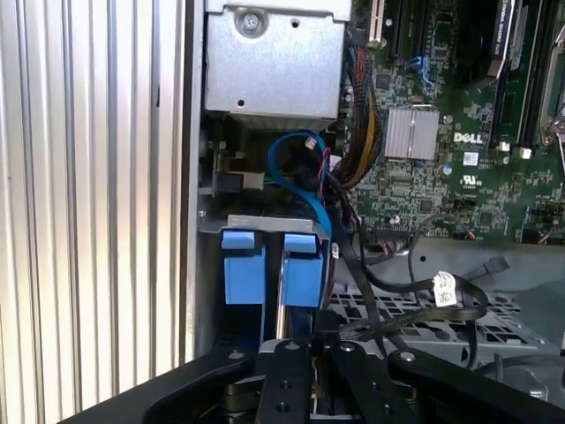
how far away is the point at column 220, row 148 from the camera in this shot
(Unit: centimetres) 19.1 centimetres
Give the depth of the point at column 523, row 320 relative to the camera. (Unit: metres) 0.291 metres
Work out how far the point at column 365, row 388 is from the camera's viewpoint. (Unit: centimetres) 8.7 centimetres
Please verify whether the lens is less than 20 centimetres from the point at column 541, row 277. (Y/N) N
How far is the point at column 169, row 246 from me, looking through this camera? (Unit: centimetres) 34.4 centimetres
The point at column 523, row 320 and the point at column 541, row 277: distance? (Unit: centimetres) 7.7 centimetres
